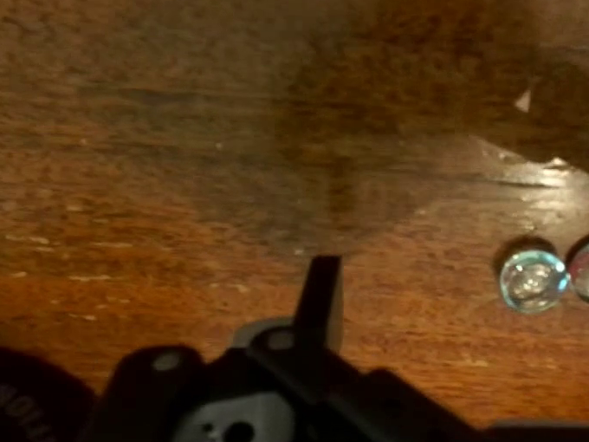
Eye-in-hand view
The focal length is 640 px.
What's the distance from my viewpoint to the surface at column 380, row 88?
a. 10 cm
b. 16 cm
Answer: b. 16 cm
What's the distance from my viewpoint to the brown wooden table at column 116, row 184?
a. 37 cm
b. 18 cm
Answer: b. 18 cm
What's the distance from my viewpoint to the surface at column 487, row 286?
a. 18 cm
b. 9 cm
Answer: a. 18 cm
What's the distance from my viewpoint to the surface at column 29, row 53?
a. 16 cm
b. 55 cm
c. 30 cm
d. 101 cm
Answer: a. 16 cm
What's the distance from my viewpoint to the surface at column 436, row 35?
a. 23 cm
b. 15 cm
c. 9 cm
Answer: b. 15 cm
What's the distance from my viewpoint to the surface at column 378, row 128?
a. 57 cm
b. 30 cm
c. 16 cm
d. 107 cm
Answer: c. 16 cm
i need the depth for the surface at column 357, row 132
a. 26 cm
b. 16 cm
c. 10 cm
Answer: b. 16 cm
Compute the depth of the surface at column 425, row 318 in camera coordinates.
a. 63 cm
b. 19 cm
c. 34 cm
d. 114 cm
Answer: b. 19 cm
